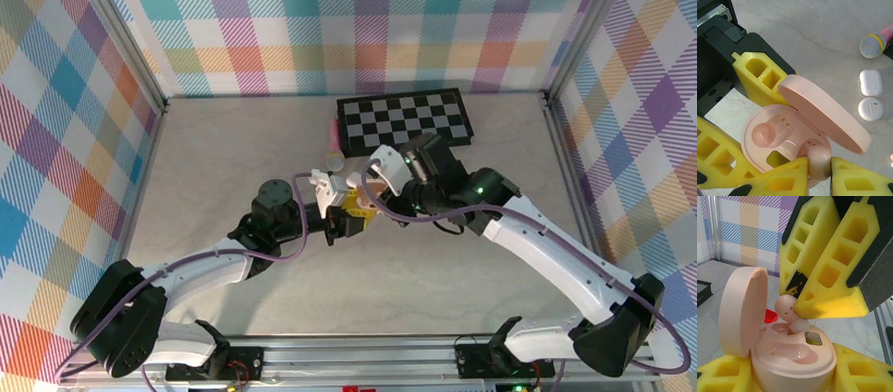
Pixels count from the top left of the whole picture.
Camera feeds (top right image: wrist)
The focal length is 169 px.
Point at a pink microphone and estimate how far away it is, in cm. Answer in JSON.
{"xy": [887, 32], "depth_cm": 37.0}
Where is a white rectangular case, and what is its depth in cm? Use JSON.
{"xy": [870, 82], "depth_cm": 35.1}
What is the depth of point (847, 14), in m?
0.427
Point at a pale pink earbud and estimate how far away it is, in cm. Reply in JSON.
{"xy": [819, 159], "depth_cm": 8.5}
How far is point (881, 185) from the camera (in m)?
0.062
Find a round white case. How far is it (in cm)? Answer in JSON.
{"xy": [870, 108], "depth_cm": 33.4}
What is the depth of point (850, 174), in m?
0.071
